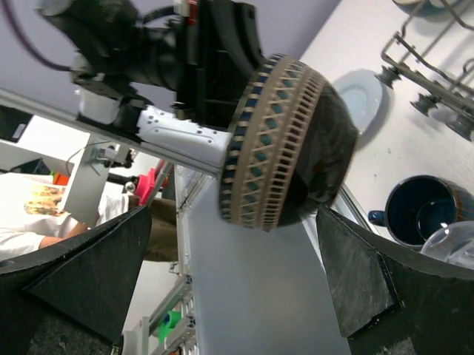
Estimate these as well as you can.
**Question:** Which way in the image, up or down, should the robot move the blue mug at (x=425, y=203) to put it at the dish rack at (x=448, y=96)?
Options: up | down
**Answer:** up

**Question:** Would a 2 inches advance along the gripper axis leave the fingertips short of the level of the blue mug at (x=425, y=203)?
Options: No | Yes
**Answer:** Yes

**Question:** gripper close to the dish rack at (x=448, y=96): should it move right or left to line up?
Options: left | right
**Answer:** right

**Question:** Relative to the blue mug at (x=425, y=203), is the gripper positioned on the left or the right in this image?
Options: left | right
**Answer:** left

